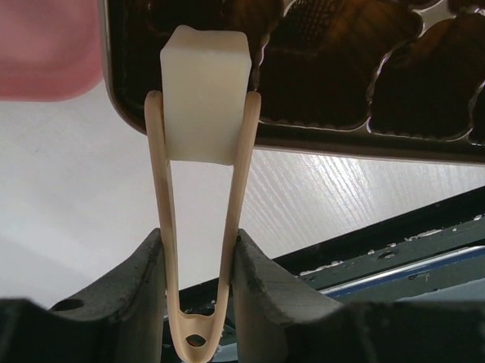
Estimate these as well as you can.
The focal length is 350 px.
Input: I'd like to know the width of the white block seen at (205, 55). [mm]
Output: 22 mm
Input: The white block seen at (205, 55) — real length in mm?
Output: I'd say 37 mm.
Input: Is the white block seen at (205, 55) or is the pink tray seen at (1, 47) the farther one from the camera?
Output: The pink tray is the farther one.
